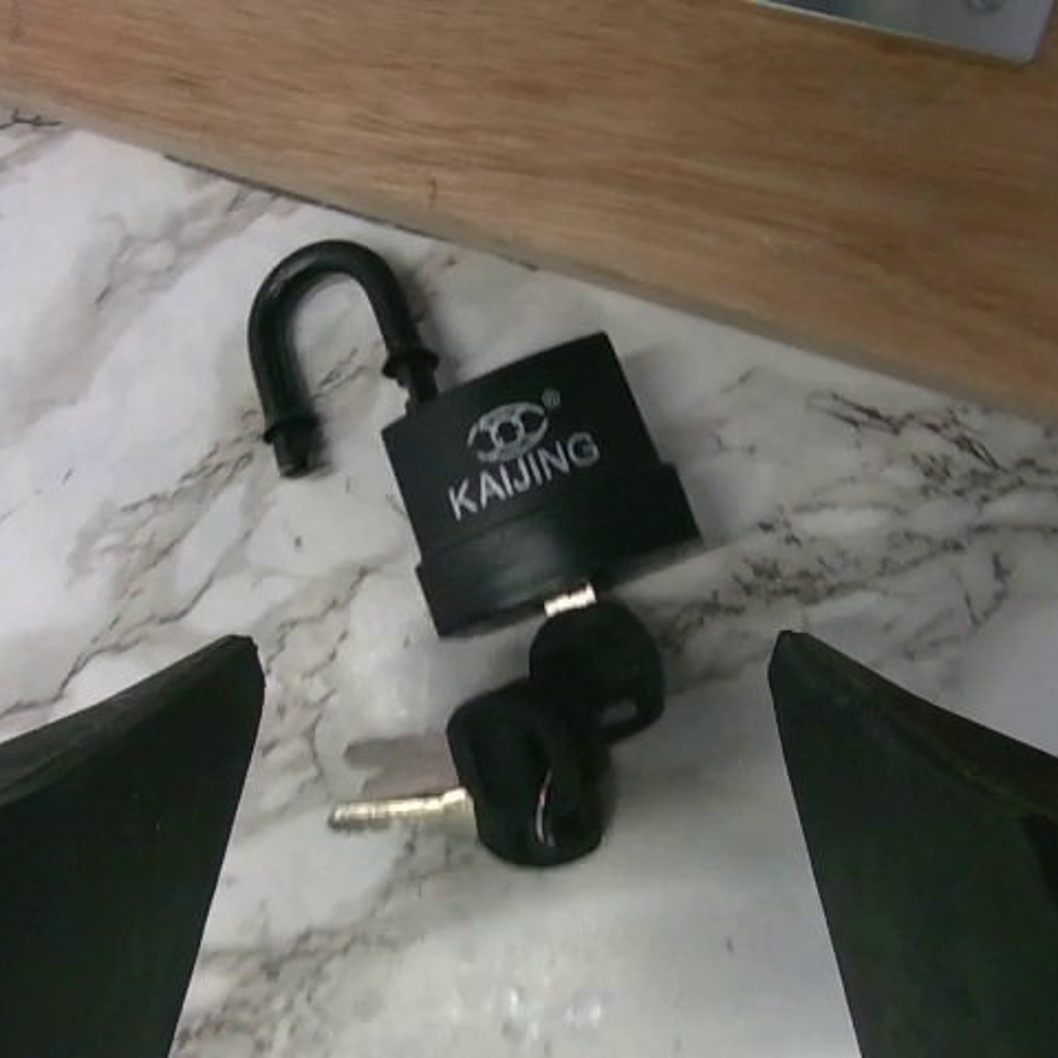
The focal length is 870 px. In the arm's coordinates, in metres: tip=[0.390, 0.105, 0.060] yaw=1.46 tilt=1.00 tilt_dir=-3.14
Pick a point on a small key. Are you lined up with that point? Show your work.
Small key: pixel (596, 655)
Going straight down, the gripper lands at: (541, 646)
Offset right in the image: about 0.011 m
Offset up in the image: about -0.002 m
Image right, in the arm's axes = (cos(yaw), sin(yaw)) = (cos(1.46), sin(1.46)) = (0.111, 0.994)
Image up, in the arm's axes = (-sin(yaw), cos(yaw)) = (-0.994, 0.111)
Move = offset right * image right + offset up * image up = 0.011 * (0.111, 0.994) + (-0.002) * (-0.994, 0.111) = (0.003, 0.011) m
New position = tip + move = (0.390, 0.105) + (0.003, 0.011) = (0.393, 0.116) m
Distance to move = sqrt(0.003^2 + 0.011^2) = 0.011 m
Lined up (within 0.02 m)? 0.011 < 0.02, so yes
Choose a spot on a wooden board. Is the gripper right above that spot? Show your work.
Wooden board: pixel (1021, 241)
Going straight down, the gripper lands at: (541, 646)
Offset right in the image: about 0.098 m
Offset up in the image: about 0.079 m
Image right, in the arm's axes = (cos(yaw), sin(yaw)) = (cos(1.46), sin(1.46)) = (0.111, 0.994)
Image up, in the arm's axes = (-sin(yaw), cos(yaw)) = (-0.994, 0.111)
Move = offset right * image right + offset up * image up = 0.098 * (0.111, 0.994) + 0.079 * (-0.994, 0.111) = (-0.068, 0.106) m
New position = tip + move = (0.390, 0.105) + (-0.068, 0.106) = (0.322, 0.211) m
Distance to move = sqrt((-0.068)^2 + 0.106^2) = 0.126 m
Lined up (within 0.02 m)? 0.126 >= 0.02, so no
